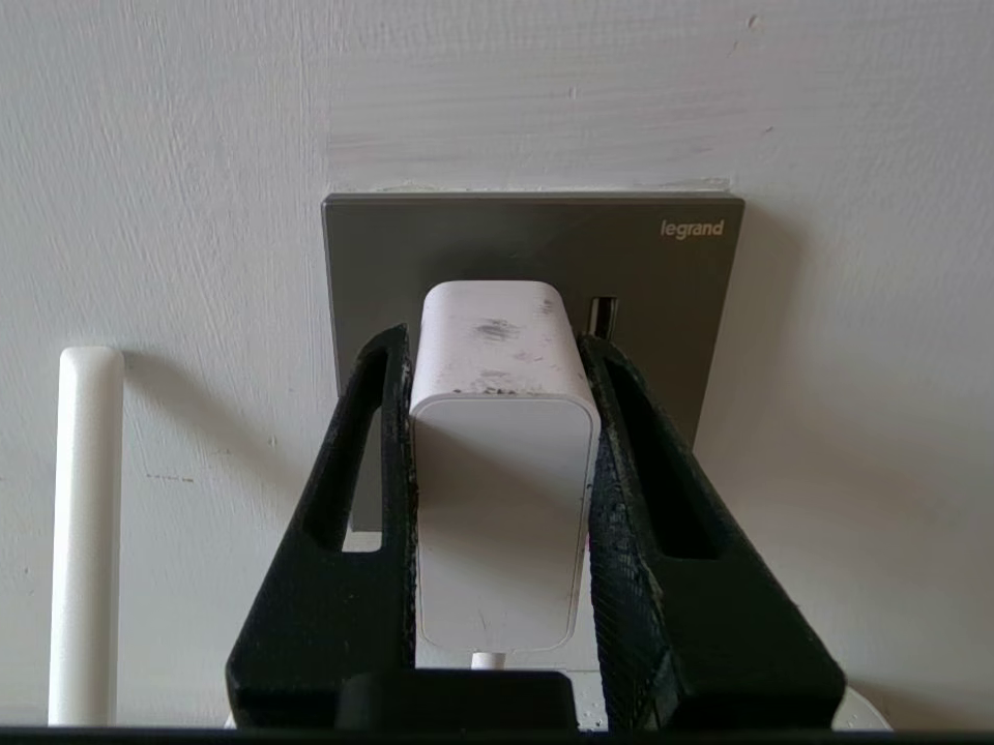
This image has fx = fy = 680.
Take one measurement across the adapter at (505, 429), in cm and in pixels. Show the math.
Real size ~ 7.0 cm
Opposite edges: (505, 280), (505, 653)
Size in the image = 653 - 280 = 373 px
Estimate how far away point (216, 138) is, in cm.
13.9
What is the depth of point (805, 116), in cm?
13.1
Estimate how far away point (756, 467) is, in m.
0.167
